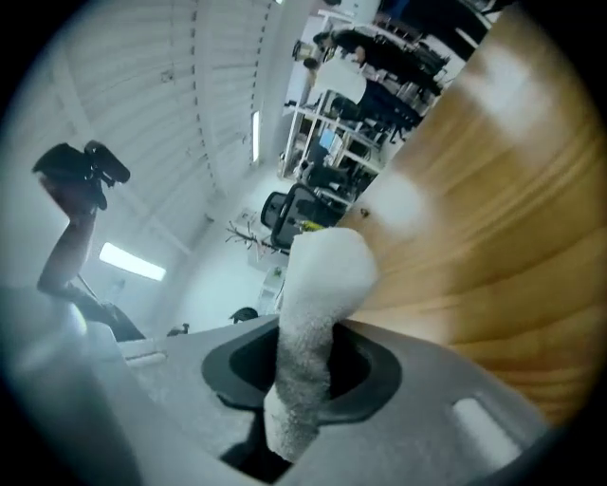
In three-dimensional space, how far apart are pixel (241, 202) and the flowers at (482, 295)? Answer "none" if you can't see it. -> none
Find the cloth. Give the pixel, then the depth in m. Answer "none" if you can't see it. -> (317, 313), 0.07 meters
